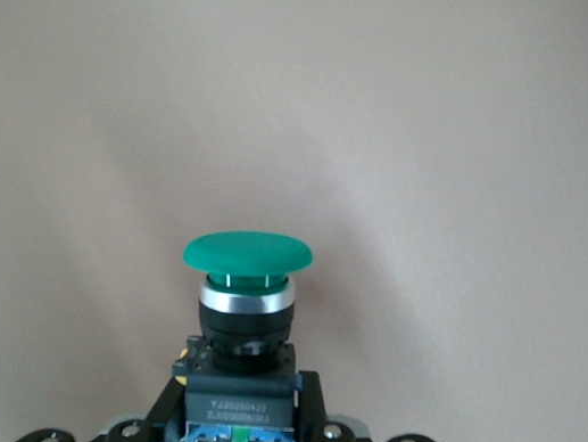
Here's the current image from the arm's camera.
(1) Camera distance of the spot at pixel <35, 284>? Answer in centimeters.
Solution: 27.9
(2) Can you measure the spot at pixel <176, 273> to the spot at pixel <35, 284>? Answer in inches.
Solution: 3.8
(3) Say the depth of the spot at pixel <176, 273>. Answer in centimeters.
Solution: 27.2
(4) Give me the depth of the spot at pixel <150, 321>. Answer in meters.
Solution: 0.273
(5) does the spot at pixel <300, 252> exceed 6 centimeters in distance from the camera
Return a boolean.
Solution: True
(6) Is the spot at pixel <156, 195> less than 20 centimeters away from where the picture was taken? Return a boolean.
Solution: False
